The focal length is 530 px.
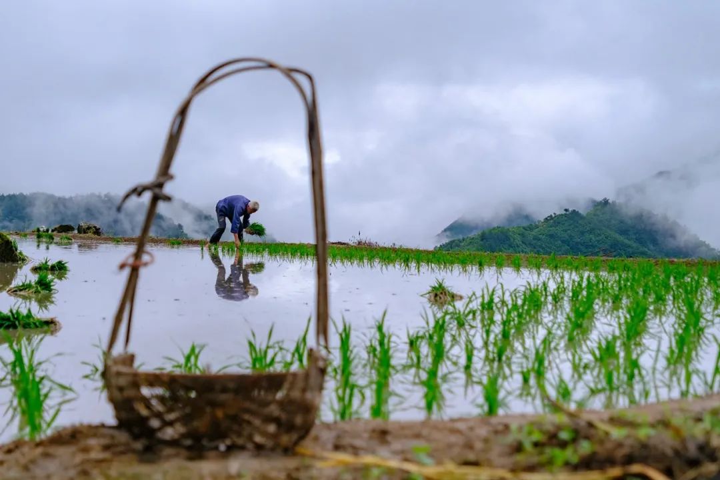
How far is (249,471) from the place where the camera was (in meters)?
1.60

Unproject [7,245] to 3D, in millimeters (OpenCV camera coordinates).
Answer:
(-5618, 90, 8492)

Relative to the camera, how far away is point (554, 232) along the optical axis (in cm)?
3678

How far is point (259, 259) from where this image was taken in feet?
31.1

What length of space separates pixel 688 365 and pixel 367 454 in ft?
5.96

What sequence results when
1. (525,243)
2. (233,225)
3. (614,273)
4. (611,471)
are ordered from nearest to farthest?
(611,471)
(614,273)
(233,225)
(525,243)

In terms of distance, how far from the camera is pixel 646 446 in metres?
1.65

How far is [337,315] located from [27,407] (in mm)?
2346

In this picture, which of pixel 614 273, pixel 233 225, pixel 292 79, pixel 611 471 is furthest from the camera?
pixel 233 225

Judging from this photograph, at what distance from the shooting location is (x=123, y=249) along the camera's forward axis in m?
12.4

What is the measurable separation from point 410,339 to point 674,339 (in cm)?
180

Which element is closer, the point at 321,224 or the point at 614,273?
the point at 321,224

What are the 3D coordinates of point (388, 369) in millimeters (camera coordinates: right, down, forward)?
(130, 590, 2441)

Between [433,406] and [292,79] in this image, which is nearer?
[292,79]

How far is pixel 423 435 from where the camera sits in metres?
1.81

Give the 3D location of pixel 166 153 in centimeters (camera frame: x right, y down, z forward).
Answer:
(-71, -31, 195)

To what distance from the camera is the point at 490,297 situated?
4.11 meters

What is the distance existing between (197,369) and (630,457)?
1.84 meters

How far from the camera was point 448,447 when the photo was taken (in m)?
1.72

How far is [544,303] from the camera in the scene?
4574 mm

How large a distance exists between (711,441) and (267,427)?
1387 mm

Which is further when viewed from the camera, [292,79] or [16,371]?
[16,371]

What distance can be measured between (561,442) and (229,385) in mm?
1081
